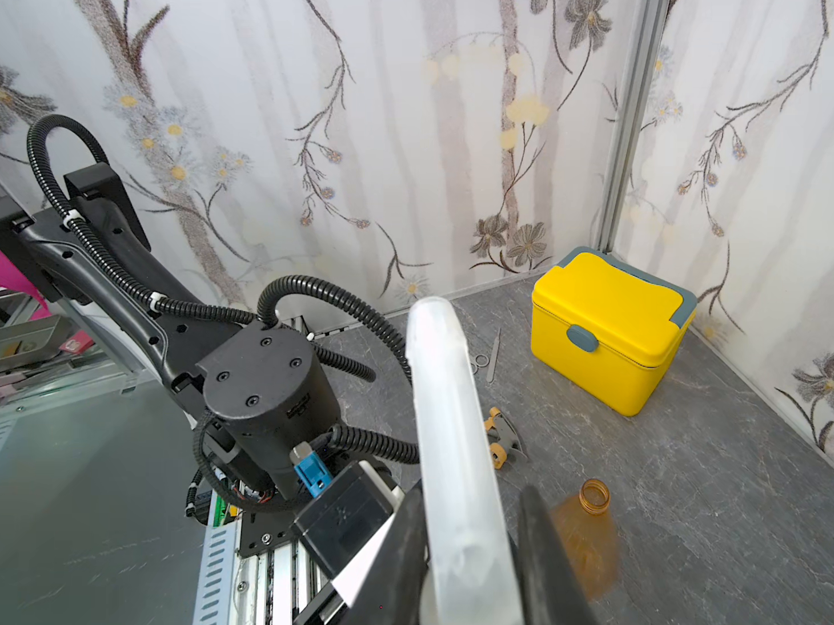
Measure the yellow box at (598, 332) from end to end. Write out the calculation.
True span ≈ 20.0 cm
Opposite edges: (575, 382), (630, 266)
Apparent span = √((630 − 575)² + (382 − 266)²) = 128 px
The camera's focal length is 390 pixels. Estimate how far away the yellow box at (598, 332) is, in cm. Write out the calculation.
Distance from the camera = focal length × true span ÷ apparent span = 390 × 20.0 ÷ 128 = 60.9 cm
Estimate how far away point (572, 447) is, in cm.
58.7
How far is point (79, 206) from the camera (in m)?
0.314
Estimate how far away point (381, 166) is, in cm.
68.9
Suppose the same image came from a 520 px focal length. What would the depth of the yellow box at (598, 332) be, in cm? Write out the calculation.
Distance from the camera = focal length × true span ÷ apparent span = 520 × 20.0 ÷ 128 = 81.2 cm
